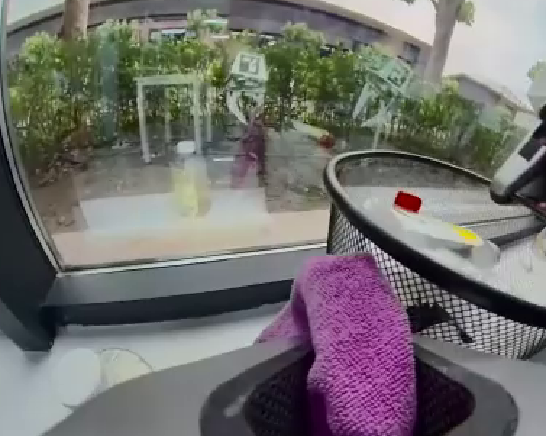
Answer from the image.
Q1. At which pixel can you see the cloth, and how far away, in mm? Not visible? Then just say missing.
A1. x=357, y=362, 66 mm

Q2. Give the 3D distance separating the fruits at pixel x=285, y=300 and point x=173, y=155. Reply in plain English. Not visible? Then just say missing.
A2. missing

